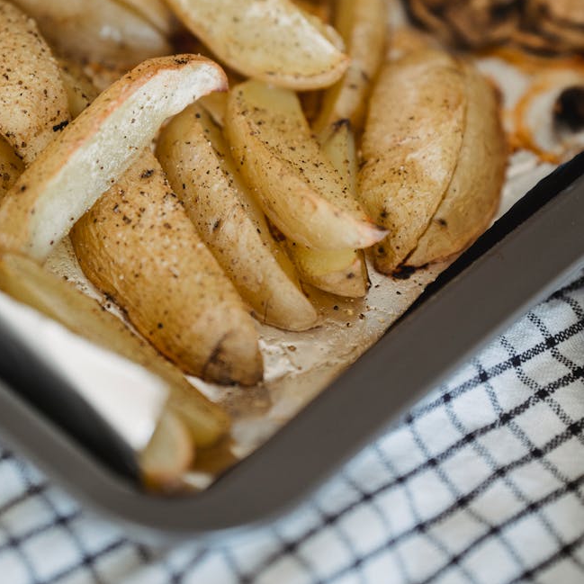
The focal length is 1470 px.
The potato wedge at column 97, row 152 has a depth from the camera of 38.0 centimetres.
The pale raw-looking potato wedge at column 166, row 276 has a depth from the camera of 38.0 centimetres.
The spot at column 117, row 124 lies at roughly 38.1 centimetres from the camera.
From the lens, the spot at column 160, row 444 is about 34.4 centimetres away.
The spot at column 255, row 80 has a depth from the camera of 42.7 centimetres.
